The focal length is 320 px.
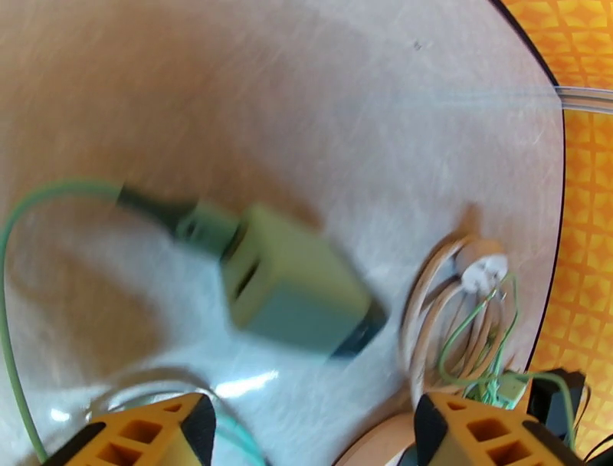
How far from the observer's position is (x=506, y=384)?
33.3 cm

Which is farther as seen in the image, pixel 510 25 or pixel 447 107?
pixel 510 25

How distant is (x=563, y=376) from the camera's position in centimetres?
15.6

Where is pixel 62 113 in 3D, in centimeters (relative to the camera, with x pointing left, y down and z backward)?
(7.7, -4.1, -7.0)

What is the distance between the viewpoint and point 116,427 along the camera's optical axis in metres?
0.06

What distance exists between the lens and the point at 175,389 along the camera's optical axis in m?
0.11

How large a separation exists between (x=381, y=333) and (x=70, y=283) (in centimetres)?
15.2

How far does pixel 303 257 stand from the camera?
0.09 meters

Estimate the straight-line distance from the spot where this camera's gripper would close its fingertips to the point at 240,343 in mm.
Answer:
46

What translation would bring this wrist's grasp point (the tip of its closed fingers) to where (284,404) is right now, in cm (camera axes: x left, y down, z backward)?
(1.4, 2.9, -5.3)

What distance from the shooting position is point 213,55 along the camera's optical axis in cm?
9.4

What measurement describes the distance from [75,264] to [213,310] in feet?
0.18

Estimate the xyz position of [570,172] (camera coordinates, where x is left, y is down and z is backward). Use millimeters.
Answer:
(-486, -137, -429)

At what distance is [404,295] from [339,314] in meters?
0.10

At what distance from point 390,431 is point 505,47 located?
33.9cm

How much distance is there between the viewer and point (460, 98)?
17.6 cm

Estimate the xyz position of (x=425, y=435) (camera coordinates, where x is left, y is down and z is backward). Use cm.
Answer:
(-3.5, 5.7, -8.0)

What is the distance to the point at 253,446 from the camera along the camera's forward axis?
13.4 centimetres

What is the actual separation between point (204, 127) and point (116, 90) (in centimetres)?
3.5

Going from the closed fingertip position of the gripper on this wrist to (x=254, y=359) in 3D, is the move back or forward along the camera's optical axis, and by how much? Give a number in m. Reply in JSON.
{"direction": "forward", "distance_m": 0.039}

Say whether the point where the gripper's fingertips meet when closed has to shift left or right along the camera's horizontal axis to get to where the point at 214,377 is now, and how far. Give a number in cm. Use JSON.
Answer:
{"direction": "left", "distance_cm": 4.1}

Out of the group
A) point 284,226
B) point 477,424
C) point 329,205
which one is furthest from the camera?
point 329,205

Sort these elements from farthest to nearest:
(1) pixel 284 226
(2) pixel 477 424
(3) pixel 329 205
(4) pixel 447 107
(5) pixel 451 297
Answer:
1. (5) pixel 451 297
2. (4) pixel 447 107
3. (3) pixel 329 205
4. (1) pixel 284 226
5. (2) pixel 477 424

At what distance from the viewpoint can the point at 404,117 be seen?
15.0cm

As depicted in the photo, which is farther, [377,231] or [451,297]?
[451,297]

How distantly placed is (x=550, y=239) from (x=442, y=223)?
1.091 feet
